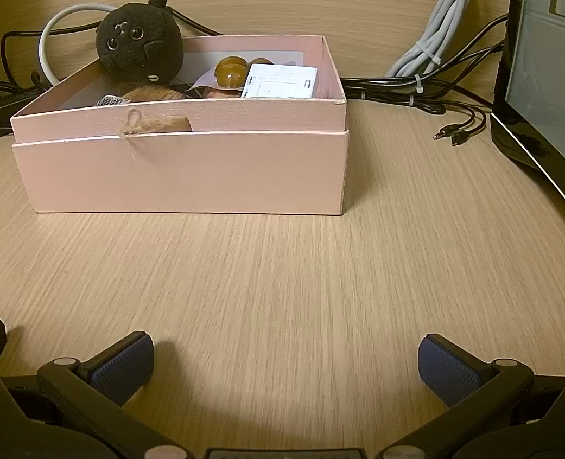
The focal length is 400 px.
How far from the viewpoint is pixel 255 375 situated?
0.496 ft

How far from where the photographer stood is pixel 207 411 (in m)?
0.138

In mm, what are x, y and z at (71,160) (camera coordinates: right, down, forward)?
(-133, -44, 219)

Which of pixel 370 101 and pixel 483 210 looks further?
pixel 370 101

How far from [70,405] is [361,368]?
12.0 cm

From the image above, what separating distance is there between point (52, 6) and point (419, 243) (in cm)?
47.9

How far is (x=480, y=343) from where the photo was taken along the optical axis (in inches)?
6.33

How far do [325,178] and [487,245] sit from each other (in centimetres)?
10.7

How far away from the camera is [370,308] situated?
180 mm

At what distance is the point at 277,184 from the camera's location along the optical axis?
226 mm

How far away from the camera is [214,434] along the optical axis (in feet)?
0.427

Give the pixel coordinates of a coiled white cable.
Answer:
(448,11)

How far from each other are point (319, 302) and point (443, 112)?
0.300m

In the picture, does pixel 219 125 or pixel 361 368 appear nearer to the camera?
pixel 361 368

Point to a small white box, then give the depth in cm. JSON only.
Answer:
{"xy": [280, 83], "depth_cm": 31.8}

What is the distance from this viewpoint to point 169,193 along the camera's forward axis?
230 mm

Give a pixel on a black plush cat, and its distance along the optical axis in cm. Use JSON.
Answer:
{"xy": [140, 38], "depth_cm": 30.7}

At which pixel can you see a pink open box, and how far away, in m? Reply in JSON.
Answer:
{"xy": [188, 174], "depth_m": 0.223}

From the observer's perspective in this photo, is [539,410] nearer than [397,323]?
Yes

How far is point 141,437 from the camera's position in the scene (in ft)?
0.191

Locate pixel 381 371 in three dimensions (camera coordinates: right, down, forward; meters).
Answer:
(0.041, 0.059, 0.152)
